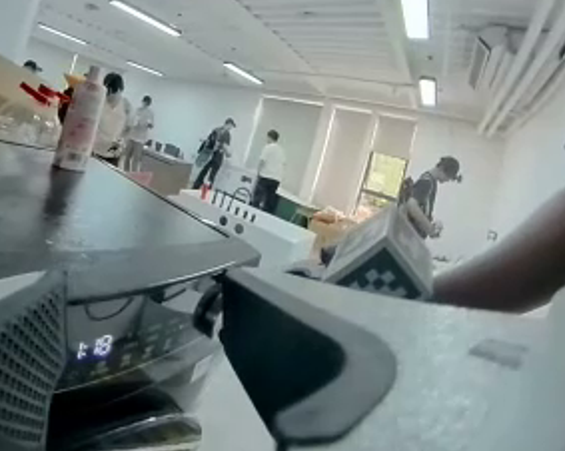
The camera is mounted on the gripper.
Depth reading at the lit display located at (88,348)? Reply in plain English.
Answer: The estimated depth of the lit display located at (88,348) from the camera is 0.22 m.
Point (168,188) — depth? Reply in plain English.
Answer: From the viewpoint of this photo, point (168,188) is 4.49 m away.
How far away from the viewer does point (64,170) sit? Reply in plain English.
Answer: The distance between the camera and point (64,170) comes out to 0.45 m.
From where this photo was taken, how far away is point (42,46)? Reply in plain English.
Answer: The distance from the camera to point (42,46) is 3.18 m.
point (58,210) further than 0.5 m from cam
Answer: Nope.
